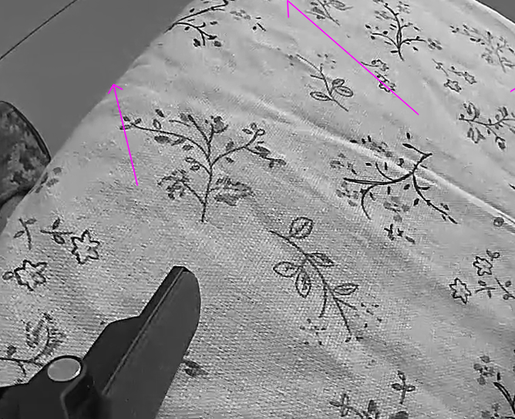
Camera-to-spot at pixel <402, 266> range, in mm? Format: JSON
{"estimate_mm": 162}

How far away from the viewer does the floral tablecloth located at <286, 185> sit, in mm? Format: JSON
{"estimate_mm": 167}

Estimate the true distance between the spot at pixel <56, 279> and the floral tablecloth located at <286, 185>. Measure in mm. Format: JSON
{"estimate_mm": 85}

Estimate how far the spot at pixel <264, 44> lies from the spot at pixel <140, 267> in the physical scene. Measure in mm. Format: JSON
{"estimate_mm": 120}

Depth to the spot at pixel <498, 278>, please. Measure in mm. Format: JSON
{"estimate_mm": 171}

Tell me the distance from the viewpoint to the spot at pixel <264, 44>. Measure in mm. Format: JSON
{"estimate_mm": 206}

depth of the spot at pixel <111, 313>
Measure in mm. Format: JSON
{"estimate_mm": 126}

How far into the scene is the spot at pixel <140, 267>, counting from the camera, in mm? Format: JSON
{"estimate_mm": 137}

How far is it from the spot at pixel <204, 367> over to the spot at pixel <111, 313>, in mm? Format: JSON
{"estimate_mm": 29}

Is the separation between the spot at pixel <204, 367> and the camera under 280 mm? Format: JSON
{"estimate": true}

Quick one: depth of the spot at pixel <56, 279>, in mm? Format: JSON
{"estimate_mm": 126}

